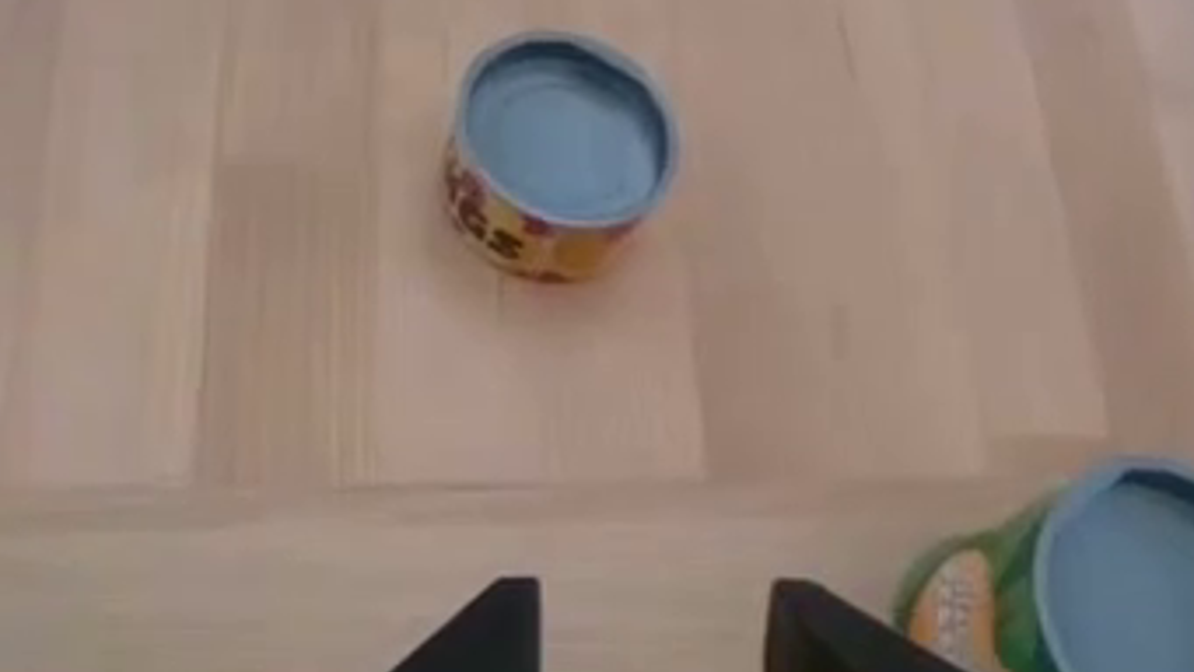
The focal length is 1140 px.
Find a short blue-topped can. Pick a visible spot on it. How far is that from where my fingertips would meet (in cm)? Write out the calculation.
Where the fingertips would meet: pixel (659, 650), depth ≈ 10.9 cm
Short blue-topped can: pixel (561, 152), depth ≈ 32.0 cm
Forward = object depth − fingertip depth = 32.0 − 10.9 = 21.1 cm
Right of the fingertips ≈ -0.7 cm
Down from the fingertips ≈ -10.4 cm
Straight-line distance = √(forward² + right² + down²) = √(21.1² + (-0.7)² + (-10.4)²) = 23.5 cm
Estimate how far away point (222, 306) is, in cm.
31.0
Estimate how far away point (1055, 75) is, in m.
0.411
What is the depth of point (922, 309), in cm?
36.3
